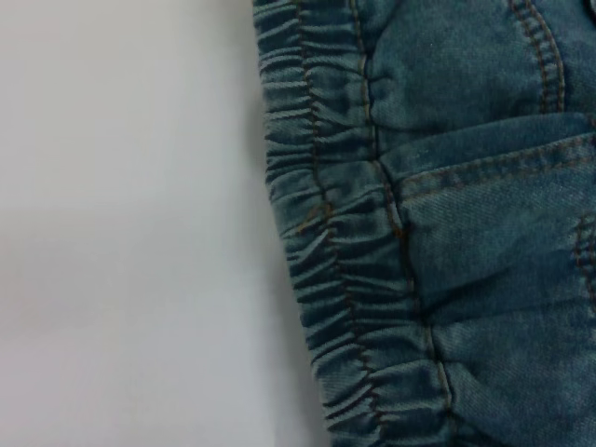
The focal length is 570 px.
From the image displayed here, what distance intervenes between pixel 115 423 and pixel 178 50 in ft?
0.496

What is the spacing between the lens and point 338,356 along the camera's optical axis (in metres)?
0.193

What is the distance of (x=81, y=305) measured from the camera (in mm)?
219

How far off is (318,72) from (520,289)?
110mm

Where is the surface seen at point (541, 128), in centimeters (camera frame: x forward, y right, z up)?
(20.1, 8.8, 3.4)

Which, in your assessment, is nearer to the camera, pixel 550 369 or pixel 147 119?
pixel 550 369

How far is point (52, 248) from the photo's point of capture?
0.738ft

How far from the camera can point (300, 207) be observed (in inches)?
8.22

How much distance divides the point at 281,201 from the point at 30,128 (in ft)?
0.370

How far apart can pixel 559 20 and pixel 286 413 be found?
0.593ft

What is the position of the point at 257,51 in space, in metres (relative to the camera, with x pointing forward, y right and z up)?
(0.238, -0.014, 0.073)

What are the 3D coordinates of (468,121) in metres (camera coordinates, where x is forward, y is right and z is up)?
(0.209, 0.065, 0.038)

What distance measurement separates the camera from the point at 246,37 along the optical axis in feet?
0.792

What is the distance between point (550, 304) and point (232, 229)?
0.117 metres

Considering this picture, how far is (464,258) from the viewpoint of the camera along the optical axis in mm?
191

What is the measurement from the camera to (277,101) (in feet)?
0.732

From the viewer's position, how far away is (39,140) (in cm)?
23.6

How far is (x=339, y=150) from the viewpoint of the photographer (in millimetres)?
216

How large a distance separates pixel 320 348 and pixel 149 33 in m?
0.152
